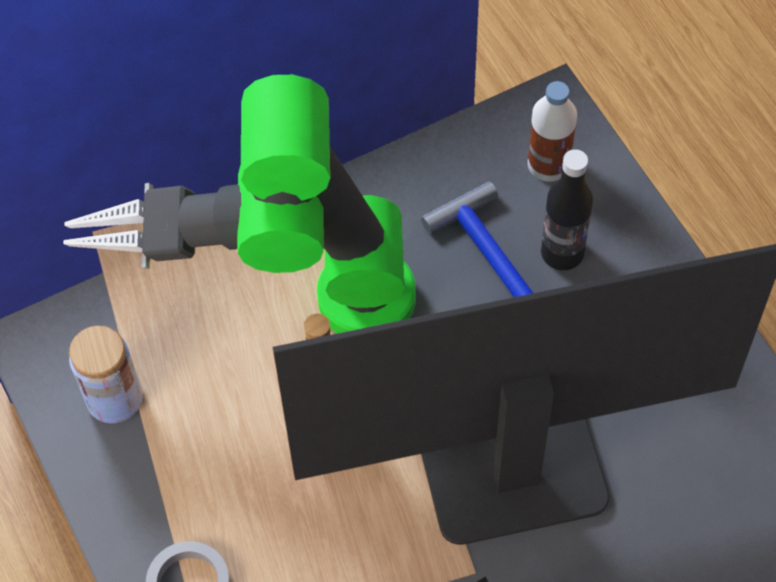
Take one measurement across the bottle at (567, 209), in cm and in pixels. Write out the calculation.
Actual span ≈ 5.9 cm
Endpoints: (545, 206), (590, 213)
Apparent span = √((590 - 545)² + (213 - 206)²) = 46 px
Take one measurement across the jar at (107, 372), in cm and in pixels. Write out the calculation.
Actual span ≈ 7.3 cm
Endpoints: (78, 383), (134, 364)
Apparent span = √((134 - 78)² + (383 - 364)²) = 59 px
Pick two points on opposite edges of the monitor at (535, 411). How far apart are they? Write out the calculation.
Actual span ≈ 55.5 cm
Endpoints: (291, 461), (742, 369)
Apparent span = √((742 - 291)² + (461 - 369)²) = 460 px
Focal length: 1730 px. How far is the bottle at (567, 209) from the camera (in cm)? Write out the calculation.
Depth = focal length · actual span / apparent span = 1730 · 5.9 / 46 = 221.9 cm
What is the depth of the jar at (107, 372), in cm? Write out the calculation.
Depth = focal length · actual span / apparent span = 1730 · 7.3 / 59 = 214.1 cm
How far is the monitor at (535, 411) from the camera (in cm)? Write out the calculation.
Depth = focal length · actual span / apparent span = 1730 · 55.5 / 460 = 208.7 cm
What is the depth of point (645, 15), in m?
3.49
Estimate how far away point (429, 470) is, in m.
2.21
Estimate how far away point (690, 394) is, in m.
2.12
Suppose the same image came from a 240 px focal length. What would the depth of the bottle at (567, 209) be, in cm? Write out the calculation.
Depth = focal length · actual span / apparent span = 240 · 5.9 / 46 = 30.8 cm
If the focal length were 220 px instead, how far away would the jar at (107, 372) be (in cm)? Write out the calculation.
Depth = focal length · actual span / apparent span = 220 · 7.3 / 59 = 27.2 cm
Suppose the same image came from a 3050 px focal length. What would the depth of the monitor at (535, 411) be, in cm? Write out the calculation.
Depth = focal length · actual span / apparent span = 3050 · 55.5 / 460 = 368.0 cm
